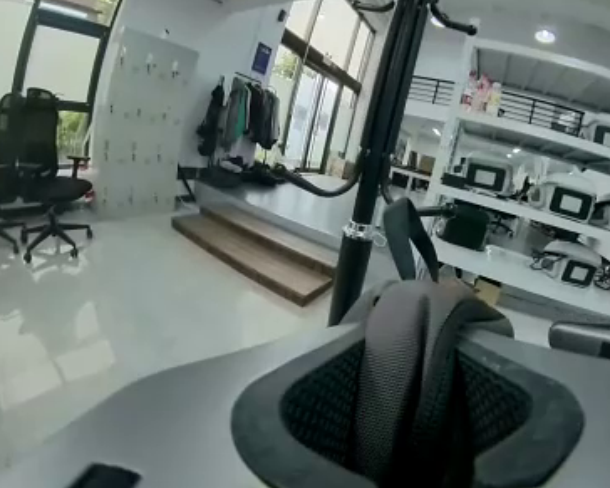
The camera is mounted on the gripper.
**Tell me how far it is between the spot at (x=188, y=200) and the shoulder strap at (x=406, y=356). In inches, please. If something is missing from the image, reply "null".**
147.4

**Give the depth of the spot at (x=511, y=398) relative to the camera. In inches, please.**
2.1

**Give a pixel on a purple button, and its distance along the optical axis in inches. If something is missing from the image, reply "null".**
null

